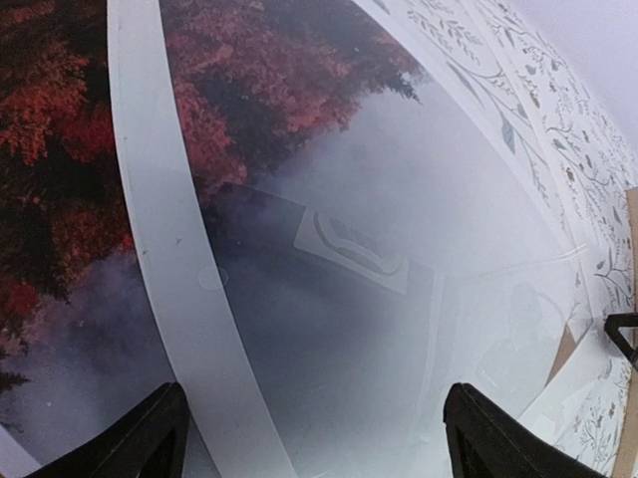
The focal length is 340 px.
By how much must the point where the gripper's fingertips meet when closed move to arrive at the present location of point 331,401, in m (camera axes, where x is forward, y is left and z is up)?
(0.023, -0.005, -0.011)

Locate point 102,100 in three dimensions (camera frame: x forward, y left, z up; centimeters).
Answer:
(10.6, 8.2, 5.2)

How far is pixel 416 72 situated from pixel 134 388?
20.7cm

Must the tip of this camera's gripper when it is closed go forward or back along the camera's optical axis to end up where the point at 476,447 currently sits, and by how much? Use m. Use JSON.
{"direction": "back", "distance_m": 0.022}

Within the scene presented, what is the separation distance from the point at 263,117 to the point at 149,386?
110 mm

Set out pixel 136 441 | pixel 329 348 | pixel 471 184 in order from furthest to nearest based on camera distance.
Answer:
pixel 471 184, pixel 329 348, pixel 136 441

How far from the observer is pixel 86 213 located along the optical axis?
9.7 cm

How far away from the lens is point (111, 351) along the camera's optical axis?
0.09 meters

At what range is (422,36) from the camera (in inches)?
7.71

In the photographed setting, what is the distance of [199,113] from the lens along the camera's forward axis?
0.398 feet

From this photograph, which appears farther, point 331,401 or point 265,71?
point 265,71

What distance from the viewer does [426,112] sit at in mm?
172

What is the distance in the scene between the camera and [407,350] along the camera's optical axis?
13.4 cm

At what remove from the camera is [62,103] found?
9.9 centimetres

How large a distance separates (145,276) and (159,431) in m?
0.05

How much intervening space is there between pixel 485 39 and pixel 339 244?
0.25 meters

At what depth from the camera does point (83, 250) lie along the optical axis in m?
0.09

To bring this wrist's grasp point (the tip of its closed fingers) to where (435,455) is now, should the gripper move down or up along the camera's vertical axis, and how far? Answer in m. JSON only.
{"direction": "down", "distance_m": 0.050}

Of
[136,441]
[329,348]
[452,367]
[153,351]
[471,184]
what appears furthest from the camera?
[471,184]

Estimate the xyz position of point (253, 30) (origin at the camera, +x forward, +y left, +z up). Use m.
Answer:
(0.141, 0.030, 0.098)

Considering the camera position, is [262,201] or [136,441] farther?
[262,201]

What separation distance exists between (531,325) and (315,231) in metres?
0.15

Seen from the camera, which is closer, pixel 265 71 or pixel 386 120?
pixel 265 71

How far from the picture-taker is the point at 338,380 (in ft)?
0.39

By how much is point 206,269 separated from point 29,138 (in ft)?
0.28

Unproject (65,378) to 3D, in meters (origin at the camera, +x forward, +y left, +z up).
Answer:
(0.083, 0.081, -0.047)

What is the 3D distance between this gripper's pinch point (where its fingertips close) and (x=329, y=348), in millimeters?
29
